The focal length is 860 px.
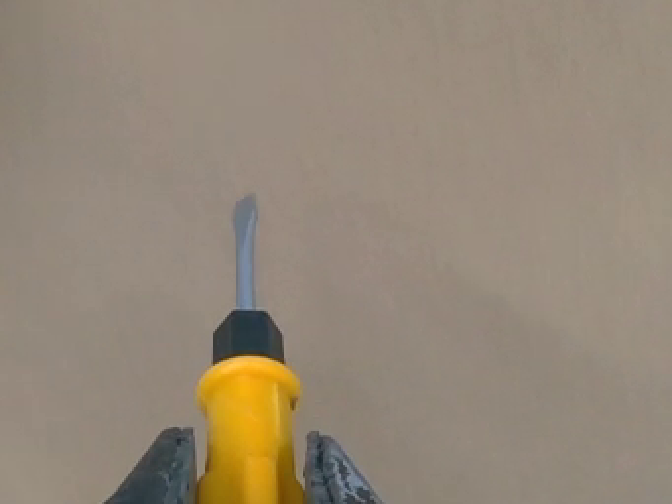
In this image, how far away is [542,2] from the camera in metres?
0.28

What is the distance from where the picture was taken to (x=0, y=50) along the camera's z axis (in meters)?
0.28

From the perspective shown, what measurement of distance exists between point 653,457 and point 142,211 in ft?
0.57

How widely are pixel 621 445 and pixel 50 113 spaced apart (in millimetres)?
208

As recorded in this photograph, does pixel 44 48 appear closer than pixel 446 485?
No

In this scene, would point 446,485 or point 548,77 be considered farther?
point 548,77

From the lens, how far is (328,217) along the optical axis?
27.1cm

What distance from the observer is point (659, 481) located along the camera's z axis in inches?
10.23

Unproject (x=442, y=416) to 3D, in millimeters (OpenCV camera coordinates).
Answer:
(32, 50, 261)

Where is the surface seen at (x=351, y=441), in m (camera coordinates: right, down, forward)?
(0.004, 0.058, 0.259)

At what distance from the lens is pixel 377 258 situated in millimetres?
269

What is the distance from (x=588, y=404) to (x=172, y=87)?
164mm

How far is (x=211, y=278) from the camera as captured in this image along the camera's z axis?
267 millimetres

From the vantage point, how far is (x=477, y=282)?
0.27 m

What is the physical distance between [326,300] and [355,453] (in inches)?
1.89

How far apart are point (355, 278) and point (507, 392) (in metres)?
0.06

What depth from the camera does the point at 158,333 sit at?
10.39 inches

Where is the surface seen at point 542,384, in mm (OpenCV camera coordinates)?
(62, 41, 264)

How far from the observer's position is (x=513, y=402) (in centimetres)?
26.3
